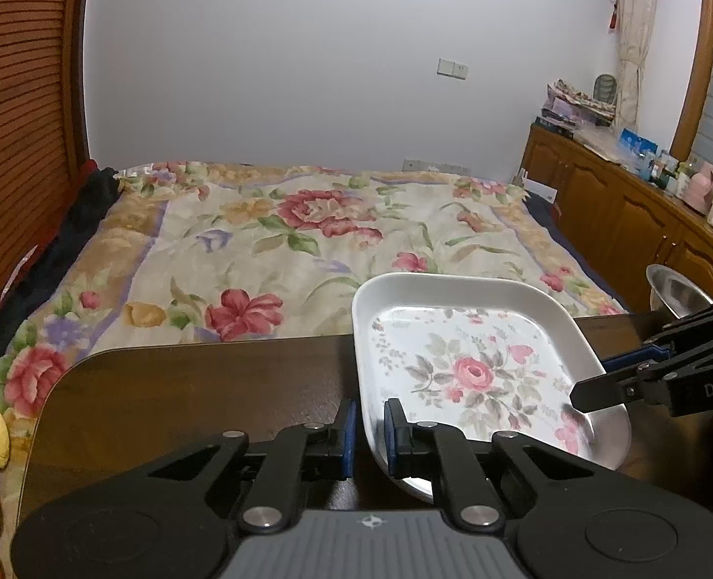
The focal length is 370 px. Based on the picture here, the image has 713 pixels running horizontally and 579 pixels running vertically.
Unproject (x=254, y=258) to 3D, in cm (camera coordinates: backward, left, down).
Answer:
(-71.4, 20.1, -6.2)

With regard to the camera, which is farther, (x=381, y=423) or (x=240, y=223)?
(x=240, y=223)

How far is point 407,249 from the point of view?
0.827 m

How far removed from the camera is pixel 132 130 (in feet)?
4.776

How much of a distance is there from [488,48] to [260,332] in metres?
1.858

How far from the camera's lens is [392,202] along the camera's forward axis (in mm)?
1036

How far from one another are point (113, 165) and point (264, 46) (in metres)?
0.951

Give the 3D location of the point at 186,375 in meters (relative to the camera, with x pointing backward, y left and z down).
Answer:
(-0.173, 0.088, 0.042)

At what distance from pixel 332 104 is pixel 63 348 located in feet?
5.249

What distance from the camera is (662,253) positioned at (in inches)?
41.99

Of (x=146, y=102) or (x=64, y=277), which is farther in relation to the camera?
(x=146, y=102)

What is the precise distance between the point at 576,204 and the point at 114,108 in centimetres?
230.4

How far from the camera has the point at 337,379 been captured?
18.3cm

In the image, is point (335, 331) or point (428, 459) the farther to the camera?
point (335, 331)

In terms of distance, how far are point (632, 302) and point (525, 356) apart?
1.465 meters

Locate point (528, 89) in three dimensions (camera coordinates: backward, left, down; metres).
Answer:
(-1.704, -0.941, -1.156)

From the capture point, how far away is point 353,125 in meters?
1.726

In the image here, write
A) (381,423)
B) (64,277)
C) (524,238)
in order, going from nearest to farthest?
(381,423)
(64,277)
(524,238)

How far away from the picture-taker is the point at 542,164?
179.2 centimetres

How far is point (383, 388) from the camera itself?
0.582ft

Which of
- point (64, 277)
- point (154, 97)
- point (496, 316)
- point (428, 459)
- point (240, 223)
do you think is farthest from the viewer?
point (154, 97)

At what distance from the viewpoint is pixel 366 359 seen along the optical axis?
185 mm

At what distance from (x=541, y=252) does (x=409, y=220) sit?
375 millimetres
